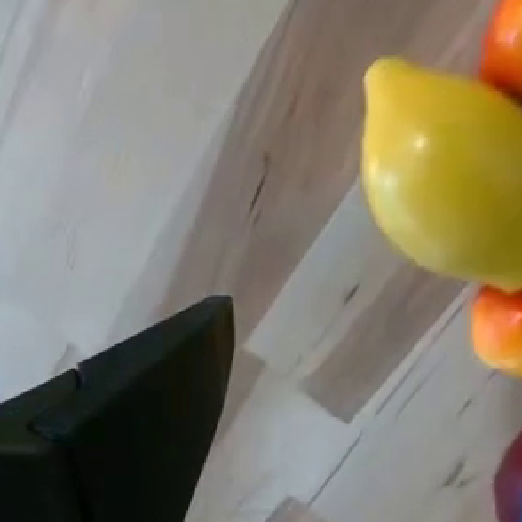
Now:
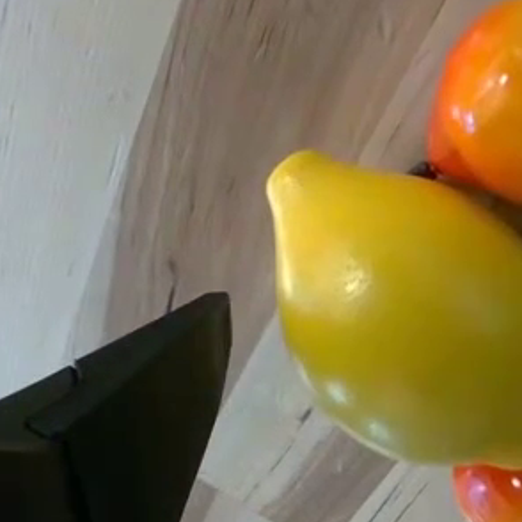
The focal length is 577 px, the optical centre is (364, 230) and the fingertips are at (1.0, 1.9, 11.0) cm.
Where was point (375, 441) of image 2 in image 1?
[427, 258]
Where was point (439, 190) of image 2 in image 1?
[485, 86]
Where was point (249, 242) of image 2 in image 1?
[331, 142]
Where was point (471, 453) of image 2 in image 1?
[488, 274]
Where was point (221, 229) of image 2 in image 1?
[311, 128]
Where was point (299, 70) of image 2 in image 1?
[393, 6]
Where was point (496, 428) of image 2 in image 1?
[506, 257]
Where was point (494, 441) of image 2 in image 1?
[506, 267]
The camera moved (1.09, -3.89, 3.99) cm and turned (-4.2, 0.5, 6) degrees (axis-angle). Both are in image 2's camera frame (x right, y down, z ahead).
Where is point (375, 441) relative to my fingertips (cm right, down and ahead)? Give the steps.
Match in image 1: (427, 258)
Lens distortion: small
Corrected for the turn = (427, 258) rotated by (4.2, -0.5, -6) degrees = (422, 209)
Shift in y = 209 - 441 = -232 px
Pixels from centre = 209 - 230 = -21 px
Depth = (focal length * move down - pixels from centre * move ahead) / shift = (577 * (-3.89) - (-21) * 3.99) / (-232) = (-2244.53 - (-83.79)) / (-232) = -2160.74 / (-232) = 9.3 cm
Right of the camera = (x - centre x) * depth / focal length = (375 - 364) * 9.3 / 577 = 0.2 cm
Down from the camera = (y - centre y) * depth / focal length = (441 - 230) * 9.3 / 577 = 3.4 cm
Offset = (right, down, depth) - fingertips = (0.2, 3.4, 9.3) - (1.0, 1.9, 11.0) = (-0.8, 1.5, -1.7) cm
Between the fingers? yes
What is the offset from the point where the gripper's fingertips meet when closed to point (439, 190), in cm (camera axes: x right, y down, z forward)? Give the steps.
Match in image 1: (485, 86)
Lens distortion: small
Corrected for the turn = (485, 86) rotated by (4.2, -0.5, -6) degrees = (464, 29)
Shift in y = 29 - 190 = -161 px
Pixels from centre = 29 - 230 = -201 px
Depth = (focal length * move down - pixels from centre * move ahead) / shift = (577 * (-3.89) - (-201) * 3.99) / (-161) = (-2244.53 - (-801.99)) / (-161) = -1442.54 / (-161) = 9.0 cm
Right of the camera = (x - centre x) * depth / focal length = (439 - 364) * 9.0 / 577 = 1.2 cm
Down from the camera = (y - centre y) * depth / focal length = (190 - 230) * 9.0 / 577 = -0.6 cm
Offset = (right, down, depth) - fingertips = (1.2, -0.6, 9.0) - (1.0, 1.9, 11.0) = (0.2, -2.5, -2.0) cm
Between the fingers? no
